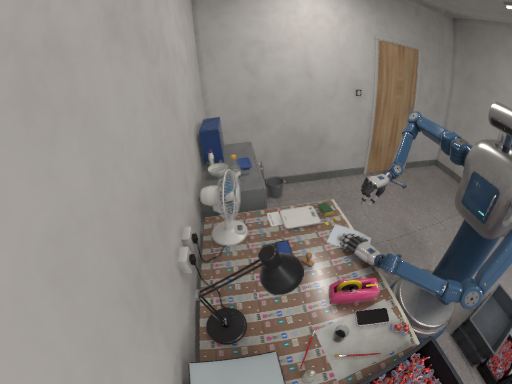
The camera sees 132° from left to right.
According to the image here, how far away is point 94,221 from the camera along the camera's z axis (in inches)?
13.83

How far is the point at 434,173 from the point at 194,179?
3.92 m

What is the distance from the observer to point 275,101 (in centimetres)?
245.1

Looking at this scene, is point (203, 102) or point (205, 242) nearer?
point (205, 242)

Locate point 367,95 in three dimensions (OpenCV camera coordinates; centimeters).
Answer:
(148.0, -128.0, 250.4)

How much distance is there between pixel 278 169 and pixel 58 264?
281.6 centimetres

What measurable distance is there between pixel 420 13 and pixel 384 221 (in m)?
3.07

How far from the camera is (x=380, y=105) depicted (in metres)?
2.60

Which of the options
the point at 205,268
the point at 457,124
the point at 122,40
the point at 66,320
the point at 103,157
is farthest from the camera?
the point at 457,124

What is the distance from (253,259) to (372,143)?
8.909 feet

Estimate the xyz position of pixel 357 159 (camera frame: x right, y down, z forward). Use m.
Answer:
(1.496, -0.479, 3.023)

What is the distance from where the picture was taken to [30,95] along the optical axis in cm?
18.1

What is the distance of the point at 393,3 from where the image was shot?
177.5 cm

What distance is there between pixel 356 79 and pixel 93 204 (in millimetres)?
2957

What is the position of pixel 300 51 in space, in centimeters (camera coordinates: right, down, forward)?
(50.6, -159.8, 214.7)

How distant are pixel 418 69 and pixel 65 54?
3.76 meters

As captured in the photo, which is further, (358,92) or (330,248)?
(358,92)

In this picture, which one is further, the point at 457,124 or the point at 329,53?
the point at 457,124

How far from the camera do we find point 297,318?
0.80 metres

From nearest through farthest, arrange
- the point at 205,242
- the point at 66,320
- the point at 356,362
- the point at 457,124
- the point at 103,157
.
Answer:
the point at 66,320 < the point at 103,157 < the point at 356,362 < the point at 205,242 < the point at 457,124

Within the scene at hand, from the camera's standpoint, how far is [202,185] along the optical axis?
1.54m

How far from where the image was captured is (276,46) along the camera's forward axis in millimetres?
2095

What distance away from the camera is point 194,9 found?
174.4 centimetres
